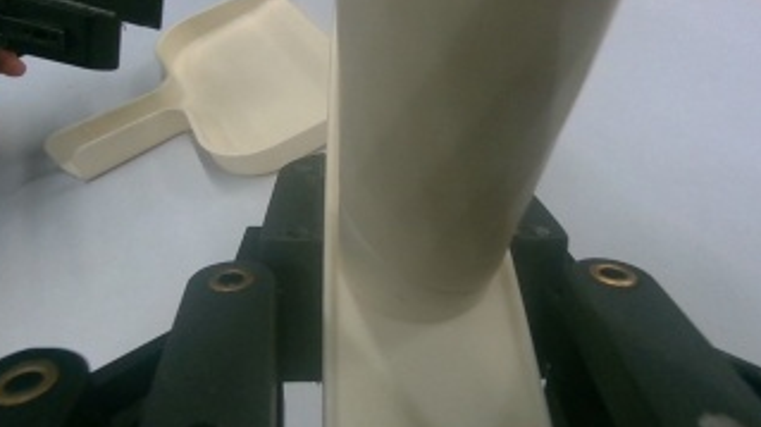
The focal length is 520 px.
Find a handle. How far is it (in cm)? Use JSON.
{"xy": [110, 137], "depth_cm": 28.9}
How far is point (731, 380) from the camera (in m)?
0.054
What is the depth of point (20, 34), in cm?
20.6
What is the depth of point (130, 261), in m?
0.252
